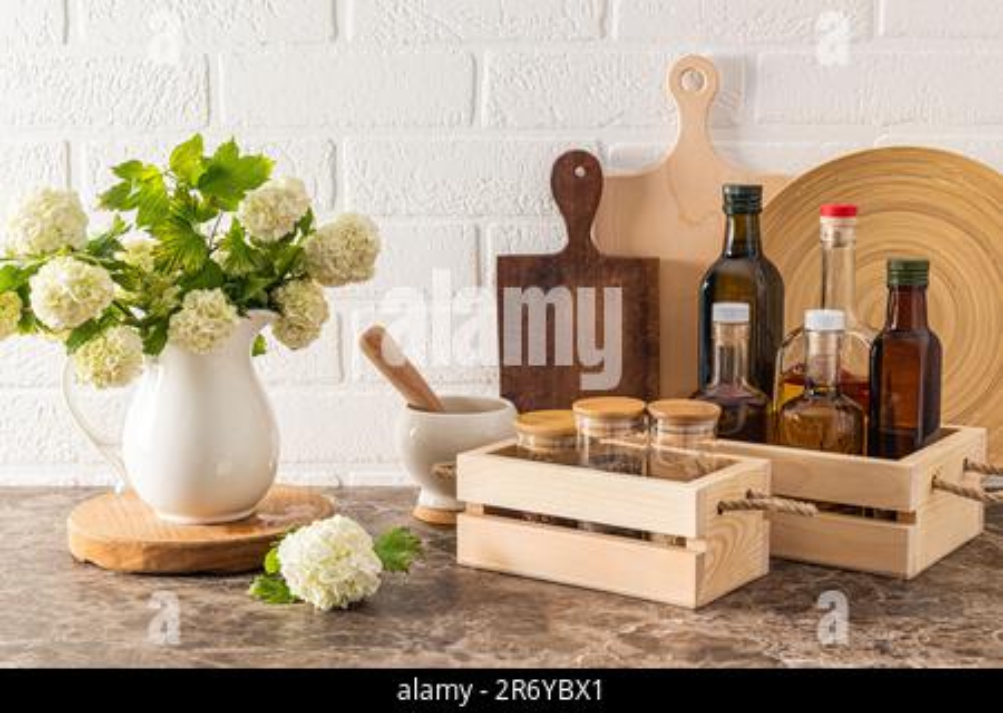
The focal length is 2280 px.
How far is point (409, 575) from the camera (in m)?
1.882
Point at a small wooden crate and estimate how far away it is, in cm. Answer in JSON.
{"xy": [618, 506], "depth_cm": 178.8}
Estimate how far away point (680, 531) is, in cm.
176.5
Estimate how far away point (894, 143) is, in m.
2.157
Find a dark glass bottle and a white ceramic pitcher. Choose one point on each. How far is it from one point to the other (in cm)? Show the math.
Dark glass bottle: at (745, 288), depth ~ 201.1 cm
White ceramic pitcher: at (195, 431), depth ~ 189.2 cm
Gap across the image ~ 48.5 cm
Depth gap = 201.1 - 189.2 = 11.9 cm
Distance = sqrt(gap across the image**2 + depth gap**2) = sqrt(48.5**2 + 11.9**2) = 49.9 cm
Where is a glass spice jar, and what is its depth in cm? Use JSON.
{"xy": [611, 442], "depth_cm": 187.4}
